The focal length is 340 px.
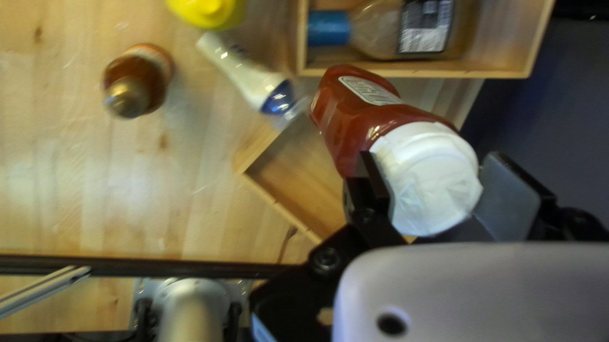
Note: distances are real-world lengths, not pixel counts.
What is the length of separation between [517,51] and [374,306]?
44.8 centimetres

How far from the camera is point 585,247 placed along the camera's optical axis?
0.259 feet

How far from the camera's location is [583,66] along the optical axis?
56.2cm

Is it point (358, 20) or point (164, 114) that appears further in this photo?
point (164, 114)

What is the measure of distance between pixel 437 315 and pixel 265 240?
1.686ft

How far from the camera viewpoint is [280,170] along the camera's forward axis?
1.645 ft

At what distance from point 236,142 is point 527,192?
39.5 centimetres

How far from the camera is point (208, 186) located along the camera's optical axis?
19.42 inches

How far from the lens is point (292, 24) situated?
40.1cm

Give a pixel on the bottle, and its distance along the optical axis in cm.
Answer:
(355, 117), 18.3 cm

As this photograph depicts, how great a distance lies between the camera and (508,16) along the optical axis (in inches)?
16.10

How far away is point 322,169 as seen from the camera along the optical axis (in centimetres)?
51.9

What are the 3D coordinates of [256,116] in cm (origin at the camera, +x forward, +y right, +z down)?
(46.5, -6.0, -6.9)

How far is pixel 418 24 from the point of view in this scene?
416 millimetres

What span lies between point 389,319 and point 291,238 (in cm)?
51.8

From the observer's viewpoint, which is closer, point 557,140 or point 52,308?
point 52,308

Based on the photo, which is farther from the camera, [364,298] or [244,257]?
[244,257]

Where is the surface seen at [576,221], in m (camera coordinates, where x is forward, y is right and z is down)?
(0.109, 0.090, 0.018)
